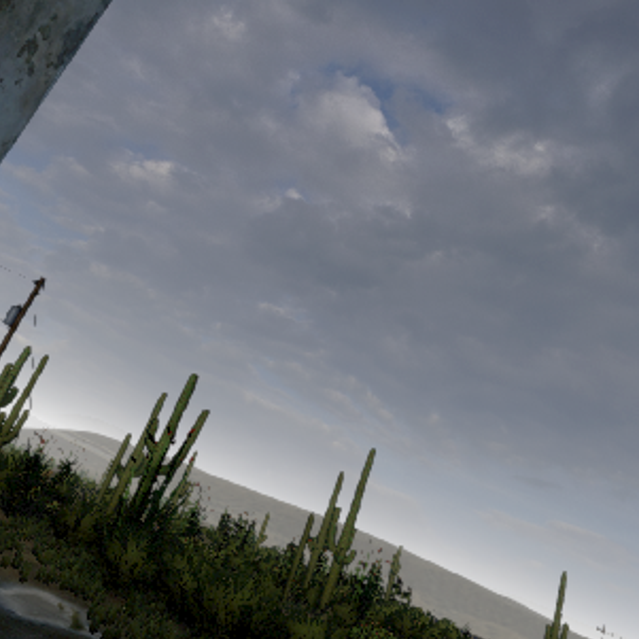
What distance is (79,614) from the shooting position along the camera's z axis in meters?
17.3

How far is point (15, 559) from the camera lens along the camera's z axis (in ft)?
64.6

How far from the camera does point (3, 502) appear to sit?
28.4 m

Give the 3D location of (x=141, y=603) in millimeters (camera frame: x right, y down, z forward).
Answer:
(-4941, 7525, 21023)

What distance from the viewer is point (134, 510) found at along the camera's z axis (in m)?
29.5

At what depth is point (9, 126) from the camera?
6.48ft

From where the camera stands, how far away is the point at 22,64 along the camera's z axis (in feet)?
6.28

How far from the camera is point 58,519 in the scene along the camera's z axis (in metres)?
28.1

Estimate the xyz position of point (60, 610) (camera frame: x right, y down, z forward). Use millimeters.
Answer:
(-5741, 6140, 16847)

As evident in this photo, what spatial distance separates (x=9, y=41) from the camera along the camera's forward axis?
1.83m

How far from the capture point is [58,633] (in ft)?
47.2

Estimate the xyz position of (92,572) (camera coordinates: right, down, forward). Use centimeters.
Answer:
(-690, 727, 2284)
